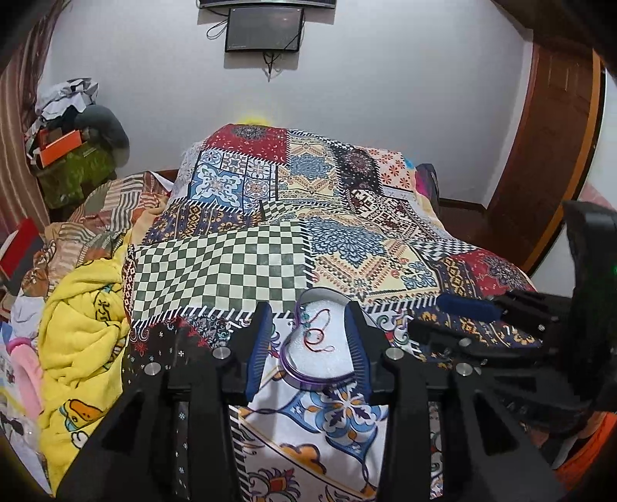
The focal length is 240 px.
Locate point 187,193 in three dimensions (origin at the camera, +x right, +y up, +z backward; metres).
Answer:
(-0.269, 0.123, -0.465)

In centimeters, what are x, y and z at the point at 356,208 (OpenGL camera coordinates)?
(12.0, 10.3, -58.9)

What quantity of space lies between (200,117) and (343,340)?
1.453m

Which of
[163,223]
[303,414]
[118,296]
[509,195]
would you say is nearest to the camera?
[303,414]

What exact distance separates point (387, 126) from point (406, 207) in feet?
3.269

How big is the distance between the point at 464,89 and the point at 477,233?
116.3 centimetres

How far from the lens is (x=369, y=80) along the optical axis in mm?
1132

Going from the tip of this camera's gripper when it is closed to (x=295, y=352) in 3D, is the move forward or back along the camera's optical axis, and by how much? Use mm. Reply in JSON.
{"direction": "forward", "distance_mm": 68}

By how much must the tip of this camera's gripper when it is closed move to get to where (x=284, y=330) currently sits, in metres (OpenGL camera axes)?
(-0.025, -0.049, -0.104)

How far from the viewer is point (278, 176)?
0.604 m

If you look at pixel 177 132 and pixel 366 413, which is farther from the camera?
pixel 177 132

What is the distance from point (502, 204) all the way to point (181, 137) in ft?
8.477

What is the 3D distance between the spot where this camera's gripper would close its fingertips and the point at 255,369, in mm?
57

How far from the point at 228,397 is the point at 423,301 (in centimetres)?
26.9

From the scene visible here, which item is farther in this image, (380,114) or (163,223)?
(380,114)

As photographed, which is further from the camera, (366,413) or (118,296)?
(118,296)

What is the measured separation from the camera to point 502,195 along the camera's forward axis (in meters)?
1.572

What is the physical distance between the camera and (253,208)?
20.20 inches

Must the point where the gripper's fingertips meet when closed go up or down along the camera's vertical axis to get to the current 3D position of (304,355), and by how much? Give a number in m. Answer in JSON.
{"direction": "down", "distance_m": 0.061}

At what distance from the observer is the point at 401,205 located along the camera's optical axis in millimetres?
660

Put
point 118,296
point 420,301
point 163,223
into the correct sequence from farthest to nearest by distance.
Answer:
point 163,223
point 118,296
point 420,301

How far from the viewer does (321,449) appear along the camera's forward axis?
14.1 centimetres

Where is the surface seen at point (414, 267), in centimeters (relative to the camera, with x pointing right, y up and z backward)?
(14.8, -2.5, -31.0)

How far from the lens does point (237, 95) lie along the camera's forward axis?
3.647ft

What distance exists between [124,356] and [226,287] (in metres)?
0.184

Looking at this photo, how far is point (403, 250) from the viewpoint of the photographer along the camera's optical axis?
34.4cm

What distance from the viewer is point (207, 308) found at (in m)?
0.229
